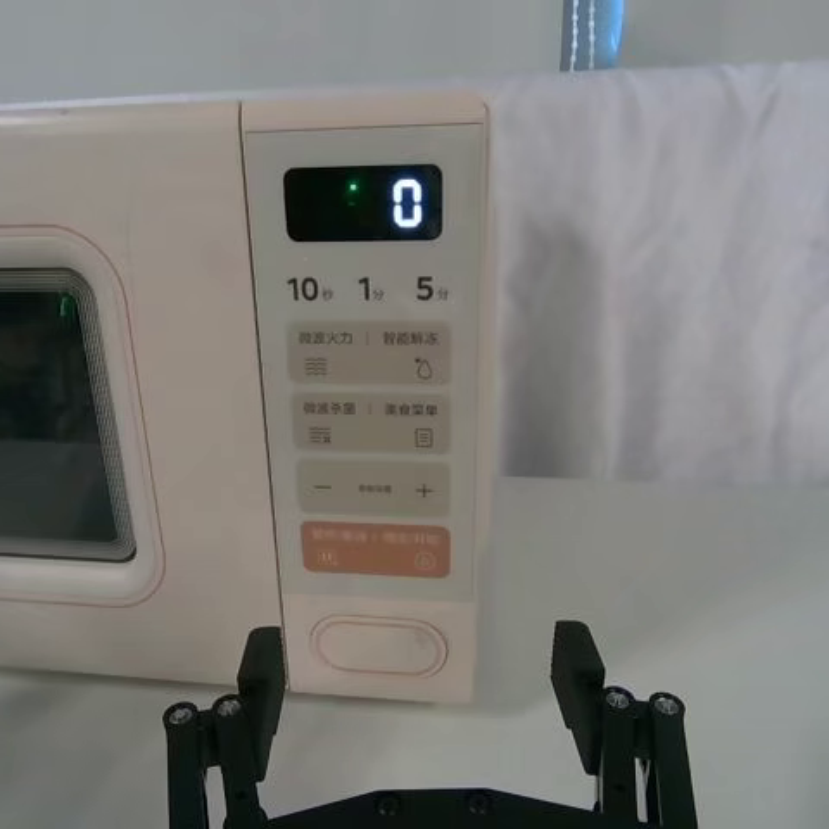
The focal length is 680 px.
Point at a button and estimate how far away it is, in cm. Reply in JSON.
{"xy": [379, 645], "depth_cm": 28.3}
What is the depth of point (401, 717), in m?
0.302
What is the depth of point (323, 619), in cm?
28.1
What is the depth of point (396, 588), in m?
0.272
